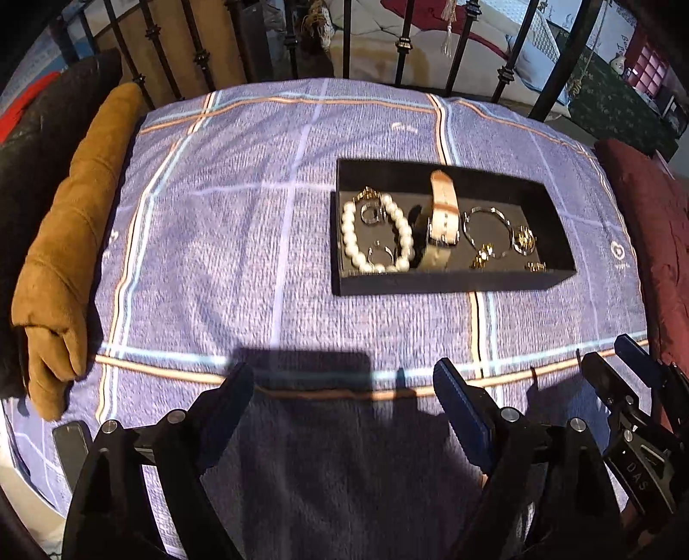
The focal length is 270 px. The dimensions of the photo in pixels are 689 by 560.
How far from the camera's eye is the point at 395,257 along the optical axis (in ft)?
0.643

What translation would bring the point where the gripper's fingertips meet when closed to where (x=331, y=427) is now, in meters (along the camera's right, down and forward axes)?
(-0.008, 0.052, 0.020)

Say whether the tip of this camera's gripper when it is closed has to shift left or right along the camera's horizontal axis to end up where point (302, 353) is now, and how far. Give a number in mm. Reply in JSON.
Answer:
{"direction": "left", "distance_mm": 27}

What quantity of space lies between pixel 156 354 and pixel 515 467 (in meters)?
0.220

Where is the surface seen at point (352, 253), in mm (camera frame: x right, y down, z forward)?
(6, -27, 194)

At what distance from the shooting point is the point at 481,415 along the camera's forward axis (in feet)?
0.233

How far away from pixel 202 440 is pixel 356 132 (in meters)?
0.280

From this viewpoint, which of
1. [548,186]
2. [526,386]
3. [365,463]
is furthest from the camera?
[548,186]

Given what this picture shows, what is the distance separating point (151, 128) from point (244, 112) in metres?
0.167

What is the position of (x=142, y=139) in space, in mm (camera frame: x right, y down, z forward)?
(-294, -219, 251)

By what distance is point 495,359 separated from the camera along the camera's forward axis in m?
0.173

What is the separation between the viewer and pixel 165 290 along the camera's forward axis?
17.9cm

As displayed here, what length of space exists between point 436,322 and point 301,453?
5.08 inches

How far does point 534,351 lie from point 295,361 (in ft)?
0.627

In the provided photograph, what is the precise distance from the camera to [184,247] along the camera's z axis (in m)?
0.189

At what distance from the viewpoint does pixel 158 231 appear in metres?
0.198

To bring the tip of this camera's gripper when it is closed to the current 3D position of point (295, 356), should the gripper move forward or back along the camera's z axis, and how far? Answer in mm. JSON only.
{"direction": "forward", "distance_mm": 38}

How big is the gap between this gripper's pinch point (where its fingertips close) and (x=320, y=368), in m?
0.042

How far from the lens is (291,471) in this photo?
136mm

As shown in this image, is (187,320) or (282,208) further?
(282,208)

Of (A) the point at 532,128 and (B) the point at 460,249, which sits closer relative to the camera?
(B) the point at 460,249

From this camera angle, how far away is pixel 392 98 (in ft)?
0.901

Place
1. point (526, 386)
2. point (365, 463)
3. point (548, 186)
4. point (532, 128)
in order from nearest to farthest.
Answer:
point (365, 463) → point (526, 386) → point (548, 186) → point (532, 128)

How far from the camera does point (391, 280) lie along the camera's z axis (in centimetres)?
16.0

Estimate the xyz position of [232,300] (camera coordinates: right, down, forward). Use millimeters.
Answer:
(-81, 8, 179)

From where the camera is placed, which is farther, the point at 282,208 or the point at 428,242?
the point at 282,208

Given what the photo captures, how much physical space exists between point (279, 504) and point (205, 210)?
0.237m
